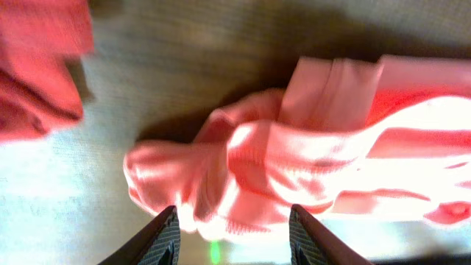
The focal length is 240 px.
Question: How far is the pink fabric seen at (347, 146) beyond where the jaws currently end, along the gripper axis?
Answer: 0.7 inches

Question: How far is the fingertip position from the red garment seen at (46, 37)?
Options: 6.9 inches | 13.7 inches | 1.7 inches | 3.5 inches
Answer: 3.5 inches

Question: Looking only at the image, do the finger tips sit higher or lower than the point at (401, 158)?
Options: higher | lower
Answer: lower

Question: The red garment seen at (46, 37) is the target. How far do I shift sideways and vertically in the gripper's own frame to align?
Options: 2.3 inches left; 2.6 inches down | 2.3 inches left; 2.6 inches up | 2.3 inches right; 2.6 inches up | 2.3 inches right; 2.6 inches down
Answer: 2.3 inches left; 2.6 inches up

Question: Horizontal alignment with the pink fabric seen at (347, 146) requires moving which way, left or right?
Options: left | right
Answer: right

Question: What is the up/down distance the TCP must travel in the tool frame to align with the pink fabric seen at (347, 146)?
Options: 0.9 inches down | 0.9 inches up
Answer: 0.9 inches up

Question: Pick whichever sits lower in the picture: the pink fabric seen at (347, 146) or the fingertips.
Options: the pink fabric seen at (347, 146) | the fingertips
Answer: the fingertips

